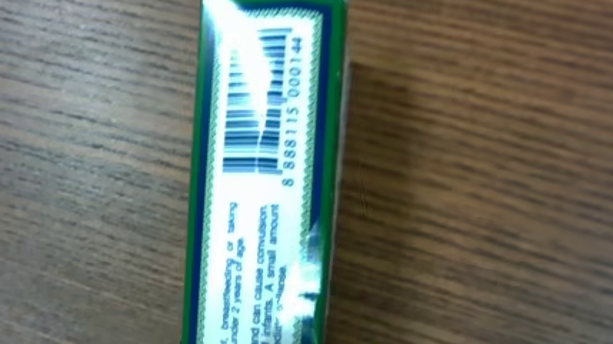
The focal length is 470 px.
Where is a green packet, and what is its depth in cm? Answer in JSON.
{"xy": [273, 57], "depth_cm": 7.4}
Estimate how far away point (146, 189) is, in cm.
11.4
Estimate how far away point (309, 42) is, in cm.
7.4
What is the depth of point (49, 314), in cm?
11.7
